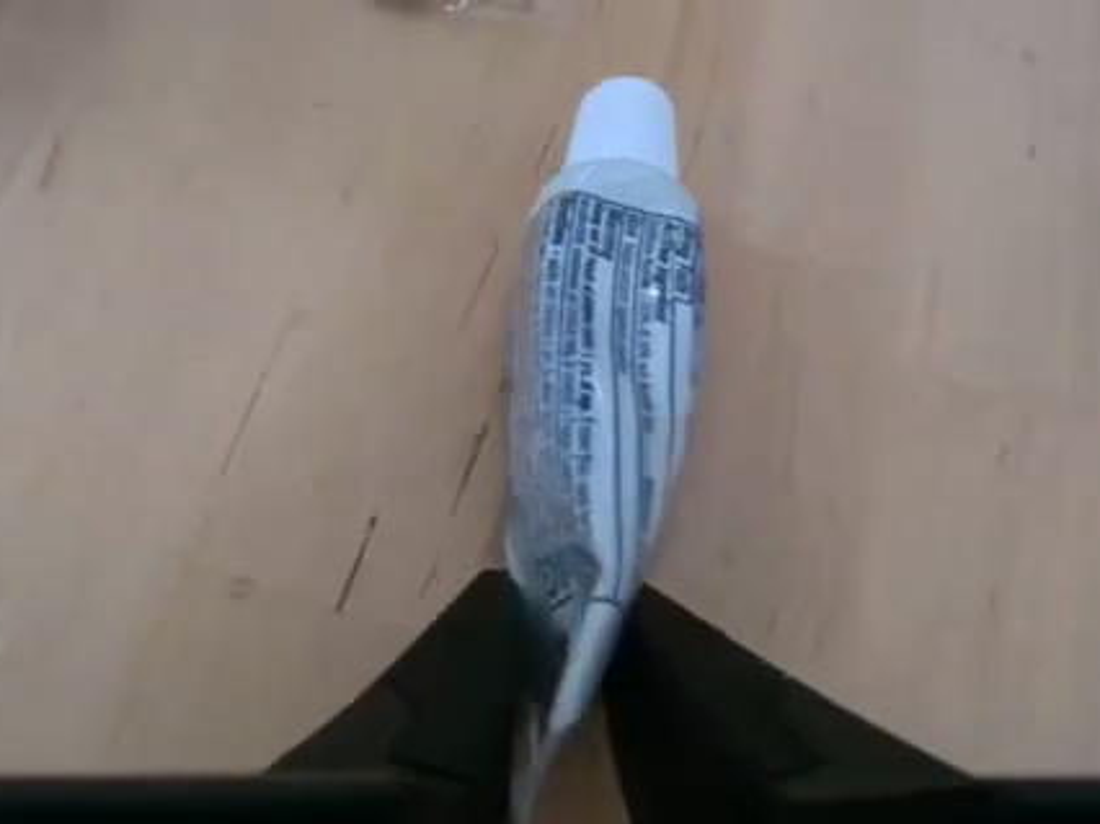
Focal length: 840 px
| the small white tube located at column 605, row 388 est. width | 1.8 centimeters |
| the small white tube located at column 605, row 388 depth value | 8.6 centimeters |
